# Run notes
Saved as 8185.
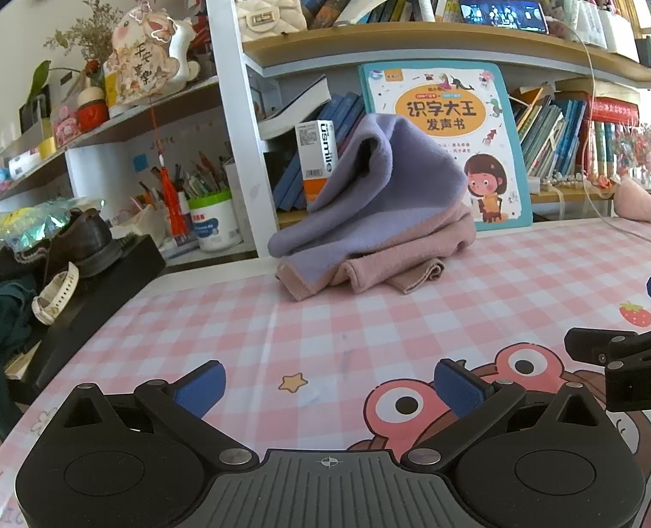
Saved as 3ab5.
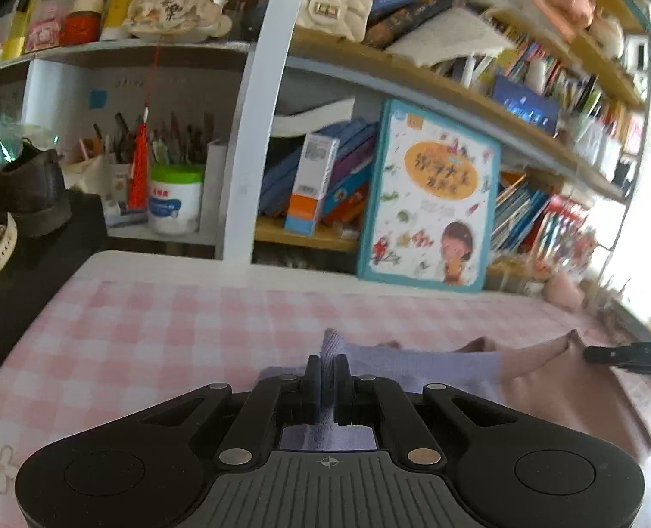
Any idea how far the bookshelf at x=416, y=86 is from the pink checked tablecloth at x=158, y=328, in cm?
Somewhere around 50.5 cm.
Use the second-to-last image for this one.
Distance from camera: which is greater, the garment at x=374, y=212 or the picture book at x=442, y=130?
It would be the picture book.
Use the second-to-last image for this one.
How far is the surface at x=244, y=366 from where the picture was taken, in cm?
The depth is 23.6 cm.
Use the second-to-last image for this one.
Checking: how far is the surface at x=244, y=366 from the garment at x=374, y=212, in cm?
Straight line: 22.1 cm.
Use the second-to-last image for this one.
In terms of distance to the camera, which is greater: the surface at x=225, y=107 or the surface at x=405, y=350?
The surface at x=225, y=107 is the more distant one.
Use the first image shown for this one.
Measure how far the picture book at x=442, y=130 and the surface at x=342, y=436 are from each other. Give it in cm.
Best guess: 43.5 cm.
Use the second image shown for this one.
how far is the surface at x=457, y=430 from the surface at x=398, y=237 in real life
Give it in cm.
I get 42.1 cm.
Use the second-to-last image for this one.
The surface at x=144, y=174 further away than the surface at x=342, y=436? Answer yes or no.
yes
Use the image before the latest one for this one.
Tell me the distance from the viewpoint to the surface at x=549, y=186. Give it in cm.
About 45.8 cm.
